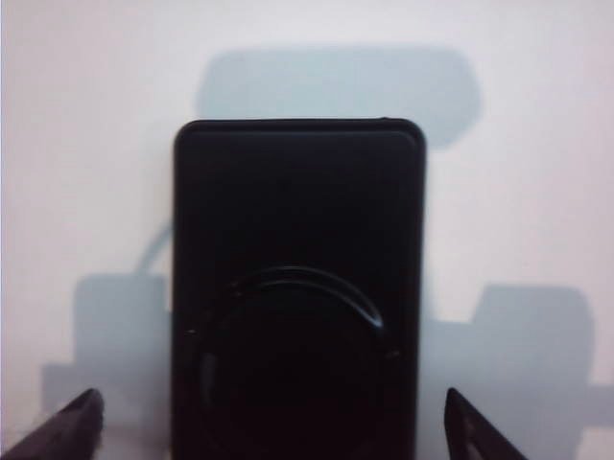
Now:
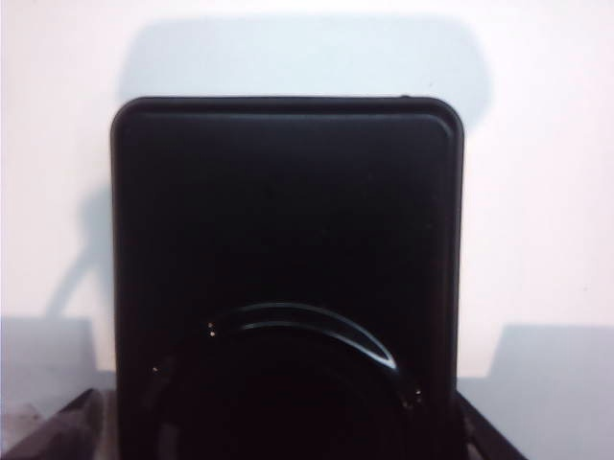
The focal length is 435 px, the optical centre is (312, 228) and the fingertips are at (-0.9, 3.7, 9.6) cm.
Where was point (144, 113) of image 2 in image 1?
[197, 132]
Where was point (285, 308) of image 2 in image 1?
[294, 270]
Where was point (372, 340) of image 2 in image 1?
[359, 295]
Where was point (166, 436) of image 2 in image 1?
[206, 363]
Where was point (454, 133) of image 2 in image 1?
[417, 145]
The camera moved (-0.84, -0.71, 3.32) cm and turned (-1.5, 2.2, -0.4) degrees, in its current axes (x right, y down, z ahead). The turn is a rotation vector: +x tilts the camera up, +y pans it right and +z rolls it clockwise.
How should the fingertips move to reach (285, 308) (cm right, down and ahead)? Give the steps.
In image 1: (294, 270)
Lens distortion: small
Corrected for the turn = (294, 270) rotated by (1.5, -2.2, 0.4) degrees = (277, 258)
Parallax in y = 258 - 308 = -50 px
Pixels from centre = 258 - 228 = 30 px
Depth = (focal length · move down - pixels from centre · move ahead) / parallax = (435 · (-0.71) - 30 · 3.32) / (-50) = (-308.85 - 99.6) / (-50) = -408.45 / (-50) = 8.2 cm
Right of the camera = (x - centre x) · depth / focal length = (285 - 312) · 8.2 / 435 = -0.5 cm
Down from the camera = (y - centre y) · depth / focal length = (308 - 228) · 8.2 / 435 = 1.5 cm
From the fingertips = (right, down, depth) - fingertips = (-0.5, 1.5, 8.2) - (-0.9, 3.7, 9.6) = (0.4, -2.2, -1.4) cm
Between the fingers? no
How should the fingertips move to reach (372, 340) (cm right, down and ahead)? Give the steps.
In image 1: (359, 295)
Lens distortion: small
Corrected for the turn = (359, 295) rotated by (1.5, -2.2, 0.4) degrees = (342, 283)
Parallax in y = 283 - 340 = -57 px
Pixels from centre = 283 - 228 = 55 px
Depth = (focal length · move down - pixels from centre · move ahead) / parallax = (435 · (-0.71) - 55 · 3.32) / (-57) = (-308.85 - 182.6) / (-57) = -491.45 / (-57) = 8.6 cm
Right of the camera = (x - centre x) · depth / focal length = (372 - 312) · 8.6 / 435 = 1.2 cm
Down from the camera = (y - centre y) · depth / focal length = (340 - 228) · 8.6 / 435 = 2.2 cm
From the fingertips = (right, down, depth) - fingertips = (1.2, 2.2, 8.6) - (-0.9, 3.7, 9.6) = (2.1, -1.5, -1.0) cm
Between the fingers? maybe
